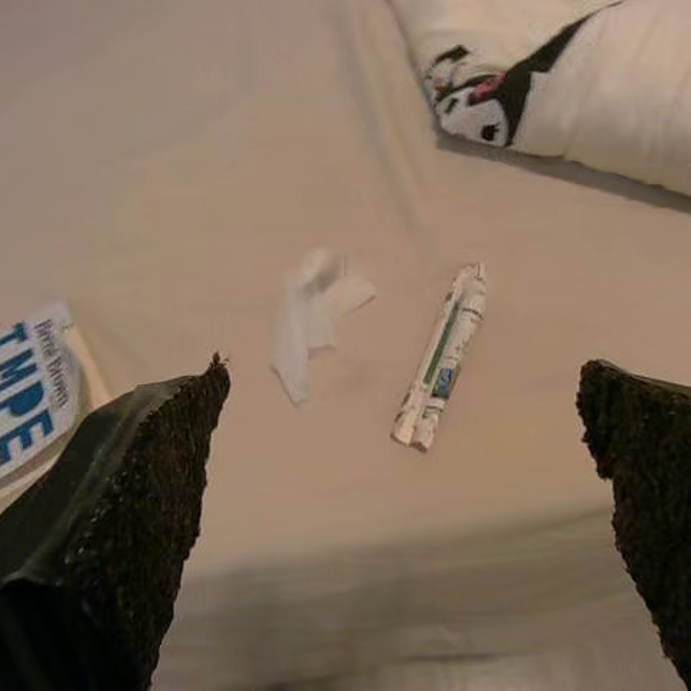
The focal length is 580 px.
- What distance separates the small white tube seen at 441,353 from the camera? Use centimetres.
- It's roughly 39.6cm from the lens.
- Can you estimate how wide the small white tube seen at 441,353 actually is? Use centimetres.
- My estimate is 2.5cm.
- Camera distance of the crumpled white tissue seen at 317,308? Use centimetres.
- Roughly 43.2cm from the viewpoint.
